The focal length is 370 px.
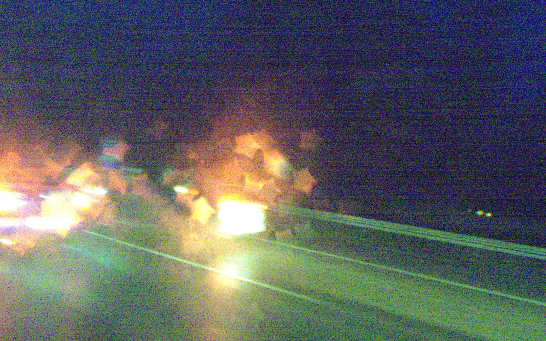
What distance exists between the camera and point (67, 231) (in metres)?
4.32

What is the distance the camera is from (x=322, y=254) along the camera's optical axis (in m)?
9.11

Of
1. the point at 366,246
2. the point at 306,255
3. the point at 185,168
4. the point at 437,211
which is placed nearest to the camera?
the point at 306,255

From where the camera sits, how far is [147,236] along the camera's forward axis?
8.11 m

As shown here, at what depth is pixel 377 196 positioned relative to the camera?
2104 cm

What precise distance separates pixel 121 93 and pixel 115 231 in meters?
16.8

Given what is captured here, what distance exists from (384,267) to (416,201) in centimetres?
961

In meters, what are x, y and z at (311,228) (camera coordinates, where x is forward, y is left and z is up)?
(13.42, -1.36, -2.00)

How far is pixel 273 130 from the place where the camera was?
27922mm

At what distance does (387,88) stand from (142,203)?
8.28 meters

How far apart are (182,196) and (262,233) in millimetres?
2082

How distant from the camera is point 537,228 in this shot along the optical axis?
17.4 meters

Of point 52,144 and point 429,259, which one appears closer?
point 429,259

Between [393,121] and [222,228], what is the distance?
41.9ft

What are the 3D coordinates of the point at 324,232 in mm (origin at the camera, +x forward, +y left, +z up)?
(14021, -1888, -2248)

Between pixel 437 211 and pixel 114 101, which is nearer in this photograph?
pixel 437 211

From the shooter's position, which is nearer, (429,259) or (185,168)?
(429,259)

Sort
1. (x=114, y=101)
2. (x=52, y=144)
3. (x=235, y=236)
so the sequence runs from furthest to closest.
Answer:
1. (x=52, y=144)
2. (x=114, y=101)
3. (x=235, y=236)

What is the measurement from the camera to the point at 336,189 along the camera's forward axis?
21.3 m

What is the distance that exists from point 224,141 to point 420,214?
46.3 ft

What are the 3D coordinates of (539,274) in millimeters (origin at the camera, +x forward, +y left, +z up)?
(10504, -7154, -2711)

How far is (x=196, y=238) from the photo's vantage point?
8459 millimetres

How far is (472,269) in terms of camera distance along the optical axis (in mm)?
11008
